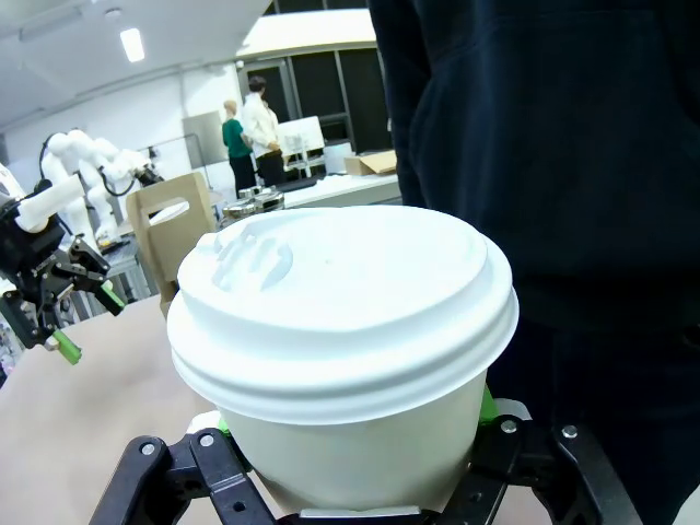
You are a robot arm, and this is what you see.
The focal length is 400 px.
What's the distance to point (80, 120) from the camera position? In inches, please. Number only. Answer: 189.2
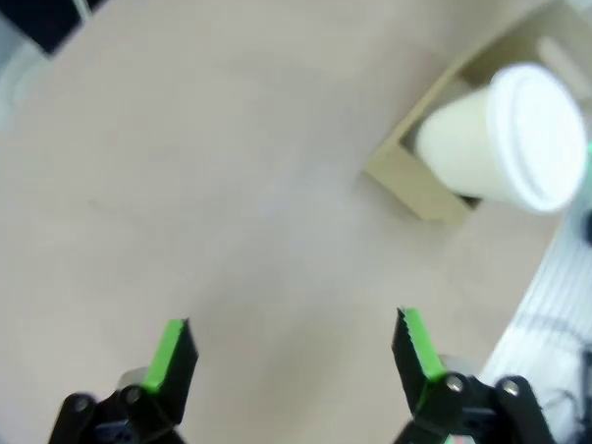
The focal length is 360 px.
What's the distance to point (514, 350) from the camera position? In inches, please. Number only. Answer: 19.5
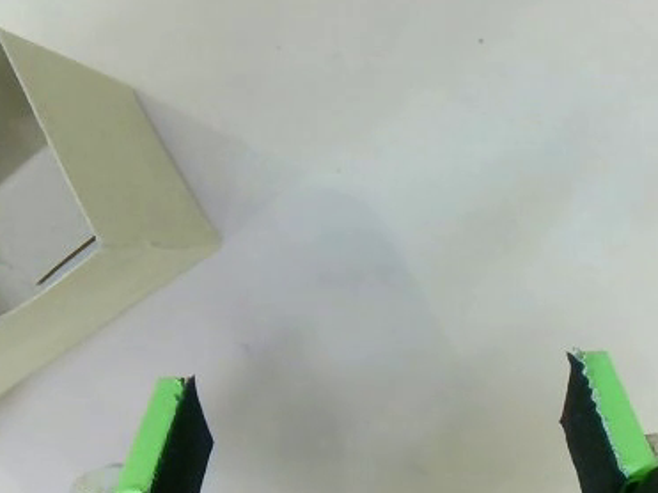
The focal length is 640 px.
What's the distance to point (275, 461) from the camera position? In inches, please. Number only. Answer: 10.0
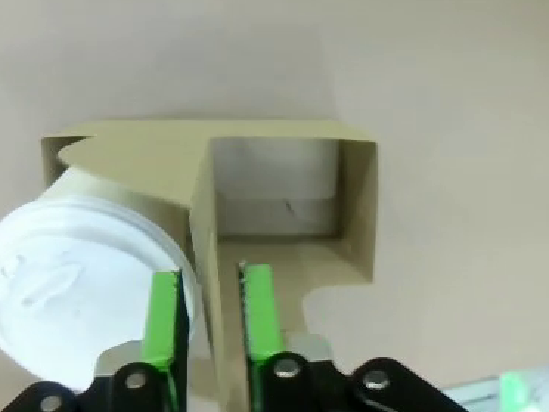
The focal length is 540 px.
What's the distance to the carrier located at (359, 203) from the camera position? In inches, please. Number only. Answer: 14.3
